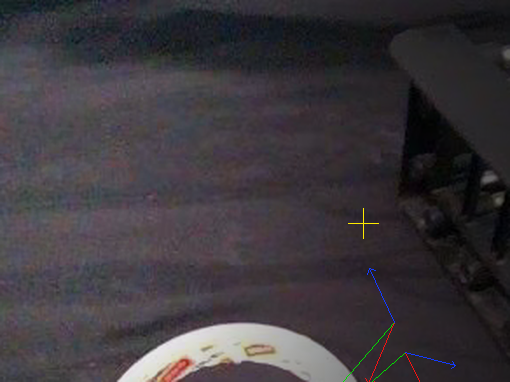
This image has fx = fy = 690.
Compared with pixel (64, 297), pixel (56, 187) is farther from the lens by 55 millimetres.
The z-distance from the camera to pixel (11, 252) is 303 millimetres.
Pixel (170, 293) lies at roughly 279 millimetres from the camera.
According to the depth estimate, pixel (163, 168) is 342 millimetres from the camera.
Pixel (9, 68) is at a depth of 427 millimetres.
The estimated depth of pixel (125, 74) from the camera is 415 millimetres.
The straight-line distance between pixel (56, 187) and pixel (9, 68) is 125 millimetres.
